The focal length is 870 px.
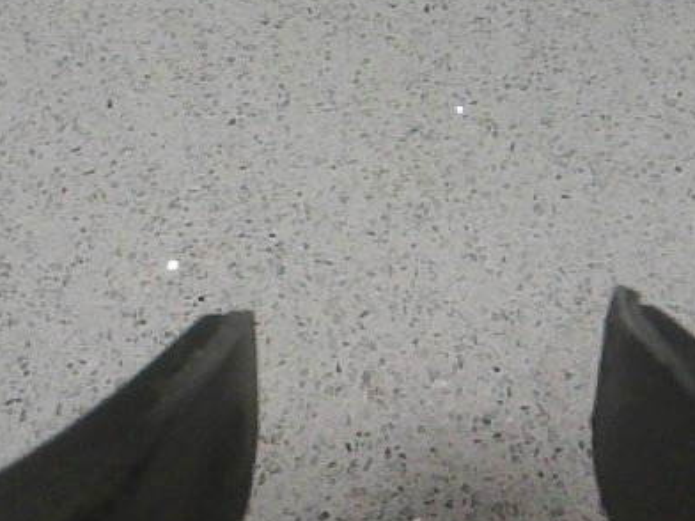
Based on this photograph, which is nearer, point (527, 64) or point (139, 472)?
point (139, 472)

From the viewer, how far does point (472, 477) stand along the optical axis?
25.8cm

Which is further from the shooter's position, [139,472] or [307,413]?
[307,413]

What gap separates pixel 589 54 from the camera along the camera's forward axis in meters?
0.316

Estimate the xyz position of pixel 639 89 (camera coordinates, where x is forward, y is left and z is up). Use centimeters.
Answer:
(30.7, -10.7, 6.2)

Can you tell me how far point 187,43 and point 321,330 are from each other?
0.442ft

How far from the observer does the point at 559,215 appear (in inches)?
11.40

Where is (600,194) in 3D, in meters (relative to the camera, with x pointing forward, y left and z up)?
(0.291, -0.086, 0.022)

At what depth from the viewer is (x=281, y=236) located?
0.985 feet

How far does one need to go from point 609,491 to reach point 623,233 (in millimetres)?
183

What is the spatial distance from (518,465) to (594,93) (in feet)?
0.448

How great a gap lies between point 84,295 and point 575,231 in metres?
0.164

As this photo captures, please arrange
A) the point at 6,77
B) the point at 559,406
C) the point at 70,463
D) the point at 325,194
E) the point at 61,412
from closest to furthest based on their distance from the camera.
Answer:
the point at 70,463 → the point at 559,406 → the point at 61,412 → the point at 325,194 → the point at 6,77

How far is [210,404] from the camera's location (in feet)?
0.334

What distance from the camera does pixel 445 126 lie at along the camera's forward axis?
1.018 feet

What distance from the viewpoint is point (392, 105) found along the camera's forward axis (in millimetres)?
318

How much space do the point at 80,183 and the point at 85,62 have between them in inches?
2.19

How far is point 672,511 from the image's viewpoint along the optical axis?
0.312ft

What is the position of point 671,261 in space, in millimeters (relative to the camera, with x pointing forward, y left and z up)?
(277, -105, -1)

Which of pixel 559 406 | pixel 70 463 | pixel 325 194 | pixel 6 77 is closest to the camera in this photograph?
pixel 70 463

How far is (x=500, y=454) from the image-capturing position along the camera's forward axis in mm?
260

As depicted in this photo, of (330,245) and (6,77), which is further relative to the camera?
(6,77)

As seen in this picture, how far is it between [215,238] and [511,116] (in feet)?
0.372
